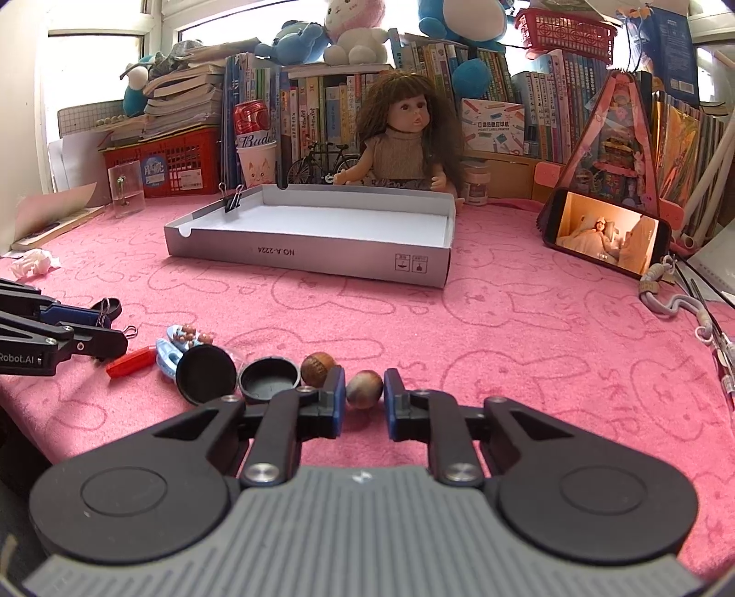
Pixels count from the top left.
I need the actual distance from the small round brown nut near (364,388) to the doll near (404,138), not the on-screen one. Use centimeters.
46.3

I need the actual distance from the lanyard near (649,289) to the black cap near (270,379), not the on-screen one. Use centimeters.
34.6

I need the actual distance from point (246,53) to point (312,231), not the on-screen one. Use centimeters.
46.6

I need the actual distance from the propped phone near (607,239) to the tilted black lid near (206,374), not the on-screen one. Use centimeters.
42.6

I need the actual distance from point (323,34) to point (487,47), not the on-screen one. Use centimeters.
35.2

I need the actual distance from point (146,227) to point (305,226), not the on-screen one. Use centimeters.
27.4

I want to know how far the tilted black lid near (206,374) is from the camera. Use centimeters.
16.5

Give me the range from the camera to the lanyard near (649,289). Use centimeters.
25.1

